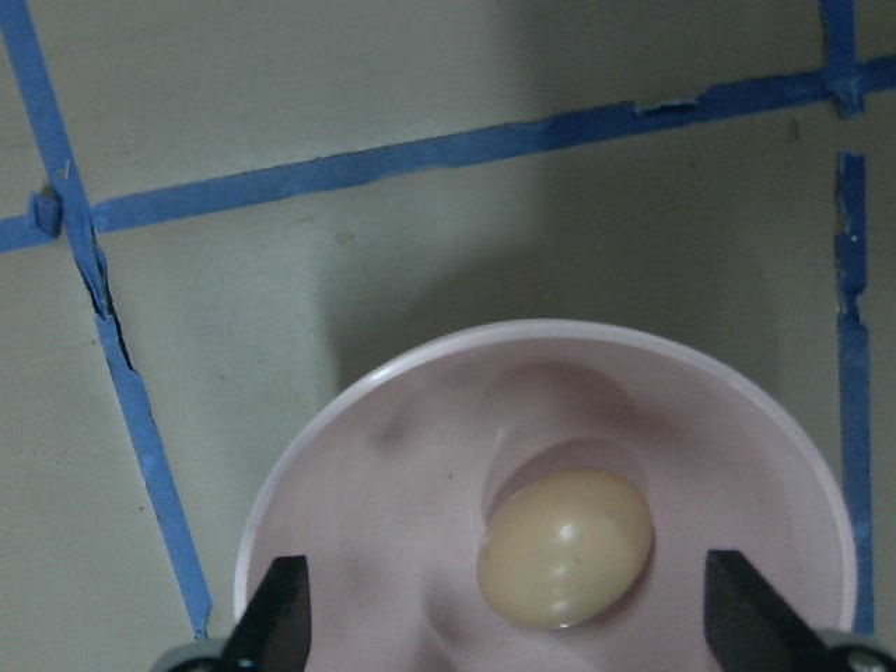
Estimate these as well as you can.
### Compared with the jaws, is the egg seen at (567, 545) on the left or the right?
Right.

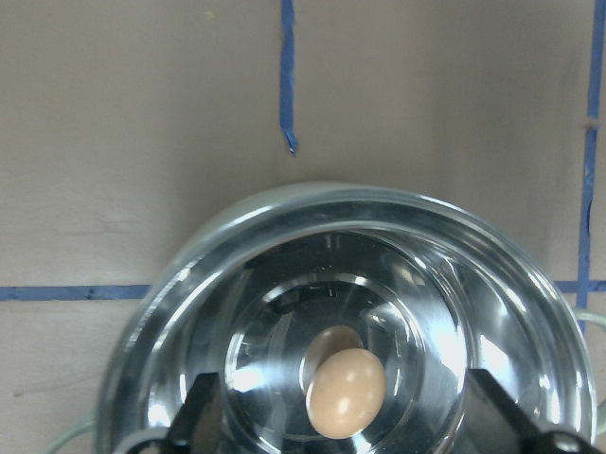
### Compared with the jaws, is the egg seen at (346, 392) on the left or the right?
Right.

